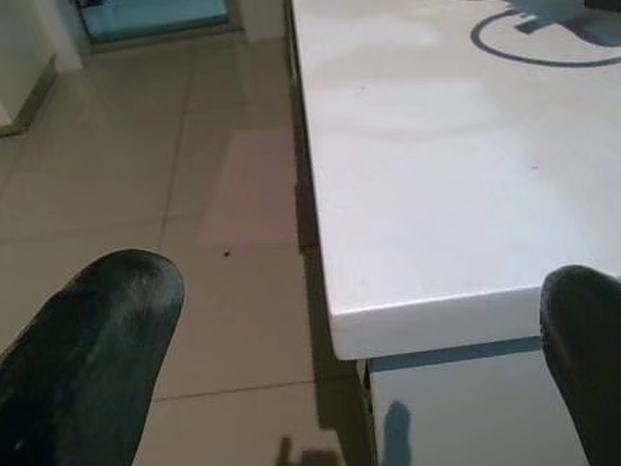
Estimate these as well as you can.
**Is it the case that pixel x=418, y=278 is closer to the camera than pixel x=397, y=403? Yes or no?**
yes

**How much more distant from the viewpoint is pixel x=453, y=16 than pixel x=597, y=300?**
34.4 centimeters

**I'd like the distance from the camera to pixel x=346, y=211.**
28.2 centimeters

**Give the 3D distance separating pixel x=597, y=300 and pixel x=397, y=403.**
25.6 centimeters

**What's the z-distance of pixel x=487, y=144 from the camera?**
30.6 centimeters

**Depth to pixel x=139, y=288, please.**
8.6 centimeters

